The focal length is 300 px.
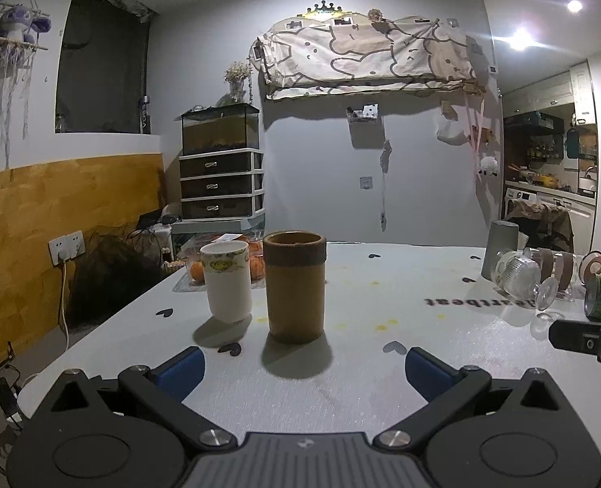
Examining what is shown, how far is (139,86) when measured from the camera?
130.7 centimetres

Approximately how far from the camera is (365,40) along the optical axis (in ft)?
3.71

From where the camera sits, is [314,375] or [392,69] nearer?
[314,375]

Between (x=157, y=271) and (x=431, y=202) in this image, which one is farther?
(x=431, y=202)

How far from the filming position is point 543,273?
0.43 meters

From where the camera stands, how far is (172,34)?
127.3 centimetres

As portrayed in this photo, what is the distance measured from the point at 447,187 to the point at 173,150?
133.8 cm

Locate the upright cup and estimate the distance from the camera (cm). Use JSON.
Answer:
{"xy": [294, 287], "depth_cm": 33.1}

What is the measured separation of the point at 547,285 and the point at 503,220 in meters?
1.06

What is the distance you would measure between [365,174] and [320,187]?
8.35 inches

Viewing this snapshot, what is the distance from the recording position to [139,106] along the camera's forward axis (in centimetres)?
132.7

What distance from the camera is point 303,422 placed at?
0.23 meters

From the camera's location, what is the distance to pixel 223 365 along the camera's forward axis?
1.009 ft

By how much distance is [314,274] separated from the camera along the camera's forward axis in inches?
13.10

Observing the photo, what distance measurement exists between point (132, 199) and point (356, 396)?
4.299ft

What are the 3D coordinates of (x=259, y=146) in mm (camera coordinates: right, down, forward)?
(-186, -446, 1331)

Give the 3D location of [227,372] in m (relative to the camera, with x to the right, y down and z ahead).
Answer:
(-0.079, 0.134, 0.295)

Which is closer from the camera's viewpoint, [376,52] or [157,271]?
[157,271]
